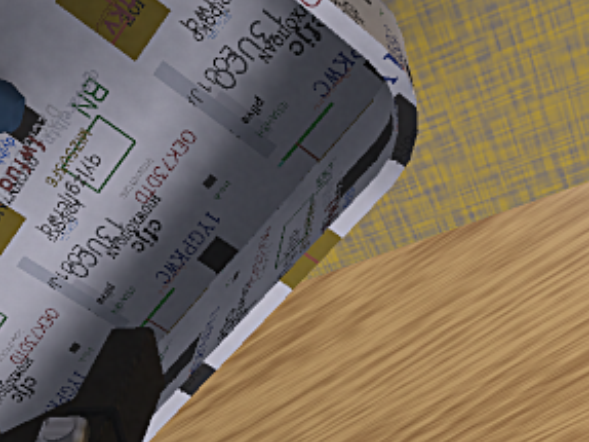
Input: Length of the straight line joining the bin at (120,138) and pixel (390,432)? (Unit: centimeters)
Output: ~17.5 centimeters
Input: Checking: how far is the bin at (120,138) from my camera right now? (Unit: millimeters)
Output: ~246 millimeters
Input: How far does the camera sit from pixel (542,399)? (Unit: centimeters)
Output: ~29.0 centimeters
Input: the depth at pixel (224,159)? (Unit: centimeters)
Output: ~24.6 centimeters
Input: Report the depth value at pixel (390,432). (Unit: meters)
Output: ~0.307 meters
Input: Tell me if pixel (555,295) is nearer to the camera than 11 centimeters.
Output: no
